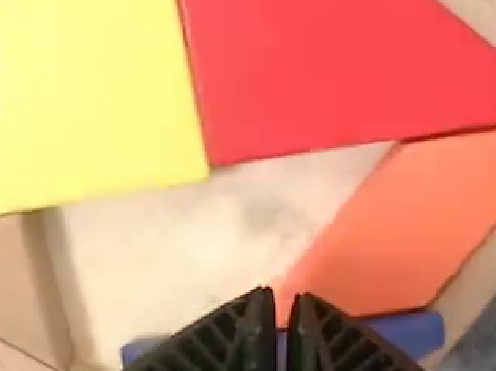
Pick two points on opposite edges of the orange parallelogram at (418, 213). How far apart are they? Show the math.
Real span ≈ 2.7 cm
Edges: (372, 173), (468, 257)
Apparent span = √((468 − 372)² + (257 − 173)²) = 128 px
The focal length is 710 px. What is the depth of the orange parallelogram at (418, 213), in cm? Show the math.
Depth = focal length × real span / apparent span = 710 × 2.7 / 128 = 15.0 cm
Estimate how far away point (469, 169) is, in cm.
14.0
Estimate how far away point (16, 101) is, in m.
0.13
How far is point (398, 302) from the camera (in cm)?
14.6
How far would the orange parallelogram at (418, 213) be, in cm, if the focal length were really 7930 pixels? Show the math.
Depth = focal length × real span / apparent span = 7930 × 2.7 / 128 = 167.3 cm
